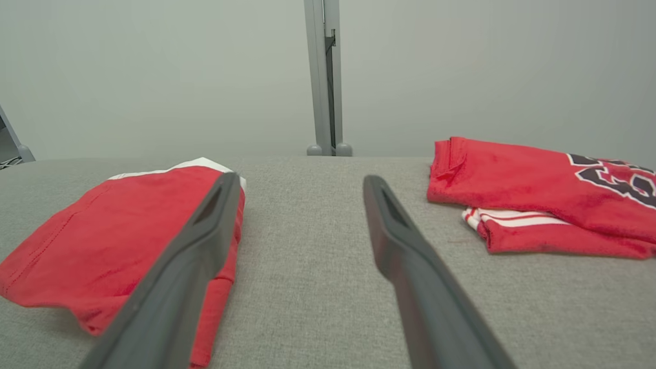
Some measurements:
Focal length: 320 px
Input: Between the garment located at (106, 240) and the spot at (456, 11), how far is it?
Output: Approximately 0.655 metres
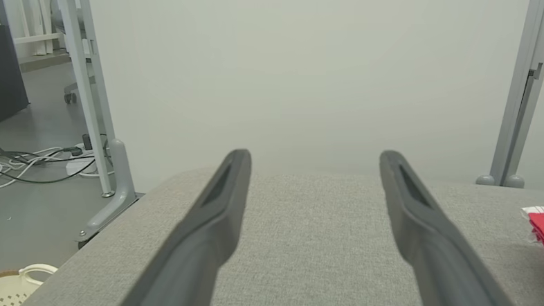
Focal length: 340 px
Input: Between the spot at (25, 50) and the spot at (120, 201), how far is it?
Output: Approximately 2.899 metres
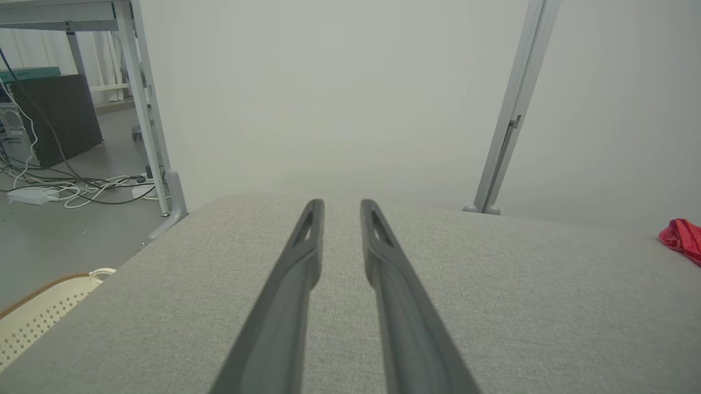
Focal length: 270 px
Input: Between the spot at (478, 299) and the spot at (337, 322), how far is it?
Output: Approximately 0.154 metres
